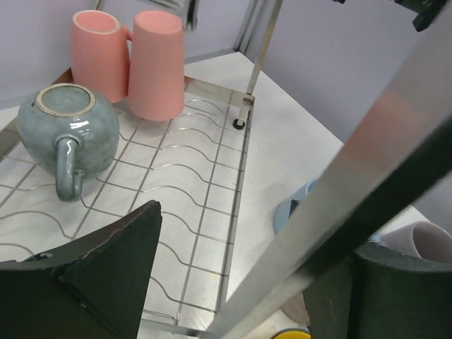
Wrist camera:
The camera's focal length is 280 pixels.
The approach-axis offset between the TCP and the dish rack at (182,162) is 211 mm.
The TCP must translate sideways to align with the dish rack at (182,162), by 72 mm to the left.
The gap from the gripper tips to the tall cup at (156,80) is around 278 mm.
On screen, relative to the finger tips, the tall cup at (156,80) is higher.
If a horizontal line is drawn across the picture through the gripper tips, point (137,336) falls below it.
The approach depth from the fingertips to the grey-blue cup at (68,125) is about 114 mm.
